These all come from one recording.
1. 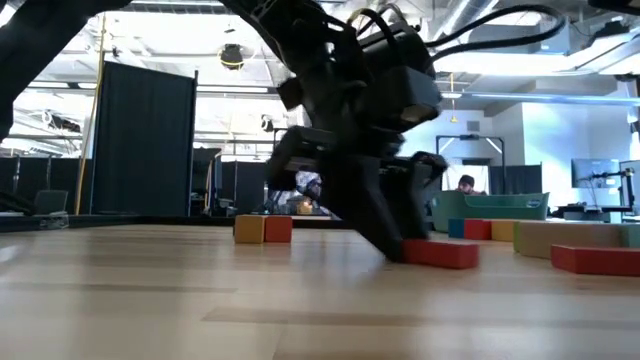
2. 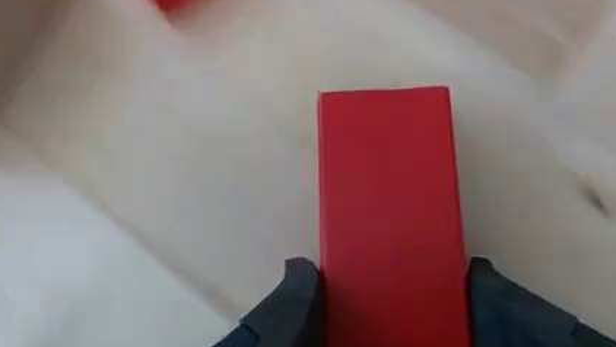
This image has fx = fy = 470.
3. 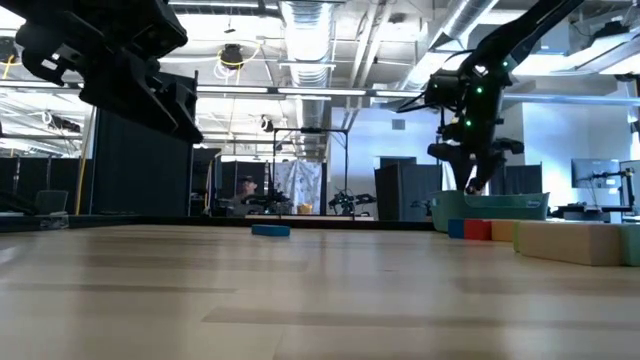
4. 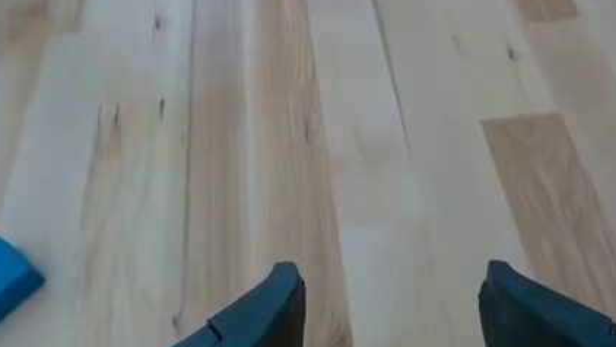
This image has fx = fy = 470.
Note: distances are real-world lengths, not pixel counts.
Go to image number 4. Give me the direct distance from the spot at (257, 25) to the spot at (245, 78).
I get 0.05 meters.
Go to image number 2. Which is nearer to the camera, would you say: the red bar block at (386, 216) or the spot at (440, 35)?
That would be the red bar block at (386, 216).
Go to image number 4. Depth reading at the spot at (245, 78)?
Approximately 0.30 meters.
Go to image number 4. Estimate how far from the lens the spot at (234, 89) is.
Looks like 0.29 meters.
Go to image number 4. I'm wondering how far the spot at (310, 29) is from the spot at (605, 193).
That's roughly 0.20 meters.
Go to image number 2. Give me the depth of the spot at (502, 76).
It's about 0.11 meters away.
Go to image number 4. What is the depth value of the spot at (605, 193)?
I'd estimate 0.23 meters.
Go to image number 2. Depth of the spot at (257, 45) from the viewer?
Roughly 0.12 meters from the viewpoint.
